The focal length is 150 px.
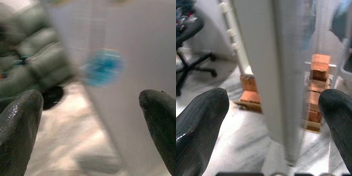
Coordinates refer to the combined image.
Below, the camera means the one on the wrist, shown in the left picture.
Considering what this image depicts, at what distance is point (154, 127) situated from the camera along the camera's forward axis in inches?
3.33

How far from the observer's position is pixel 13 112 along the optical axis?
67mm

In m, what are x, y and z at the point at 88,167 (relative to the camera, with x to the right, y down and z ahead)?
(0.002, 0.458, 0.843)

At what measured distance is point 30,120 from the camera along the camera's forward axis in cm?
7.7

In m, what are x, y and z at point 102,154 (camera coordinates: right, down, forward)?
(0.082, 0.389, 0.865)

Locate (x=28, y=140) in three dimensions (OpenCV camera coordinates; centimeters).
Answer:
(-3.1, 2.8, 7.6)

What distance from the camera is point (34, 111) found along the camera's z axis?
0.082 metres

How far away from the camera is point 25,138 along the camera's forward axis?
0.236 ft

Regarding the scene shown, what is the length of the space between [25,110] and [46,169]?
96.9 centimetres

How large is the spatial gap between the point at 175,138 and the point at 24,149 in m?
0.071

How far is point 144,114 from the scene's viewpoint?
9.8 centimetres

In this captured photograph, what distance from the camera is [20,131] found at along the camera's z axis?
0.215 feet

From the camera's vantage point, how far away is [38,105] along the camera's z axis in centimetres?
8.9

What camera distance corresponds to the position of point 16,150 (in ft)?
0.206

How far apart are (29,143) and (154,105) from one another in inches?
2.82
